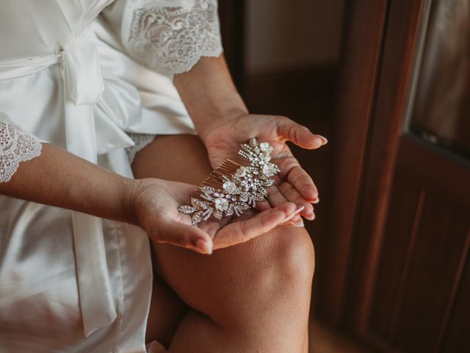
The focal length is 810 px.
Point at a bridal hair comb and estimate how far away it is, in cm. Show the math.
Location: (234, 184)
Edges: (192, 218), (272, 151)
Size in the image = sqrt((272 - 192)**2 + (218 - 151)**2) = 104 px
True size ~ 10.0 cm
Distance = focal length * true size / size in the image = 810 * 10.0 / 104 = 77.9 cm
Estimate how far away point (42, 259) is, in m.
0.778
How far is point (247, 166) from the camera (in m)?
0.801
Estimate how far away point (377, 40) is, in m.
0.914
